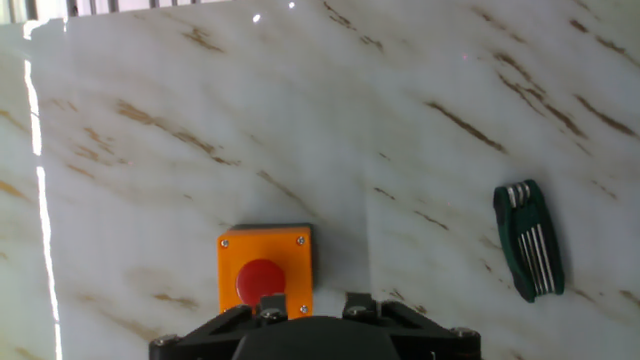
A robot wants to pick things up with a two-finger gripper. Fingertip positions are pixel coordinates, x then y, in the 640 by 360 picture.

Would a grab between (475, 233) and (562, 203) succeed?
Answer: Yes

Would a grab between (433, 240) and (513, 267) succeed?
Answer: No

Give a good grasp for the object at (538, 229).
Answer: [[488, 248], [561, 229]]

